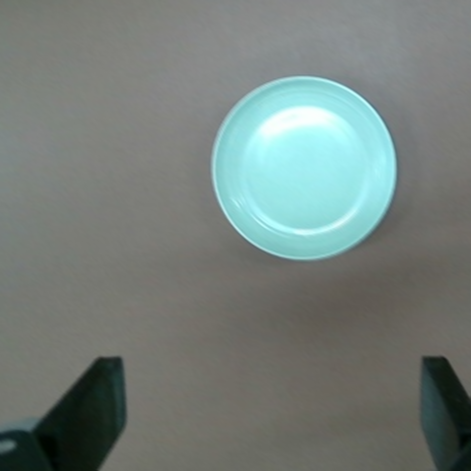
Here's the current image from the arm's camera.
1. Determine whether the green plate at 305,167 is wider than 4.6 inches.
yes
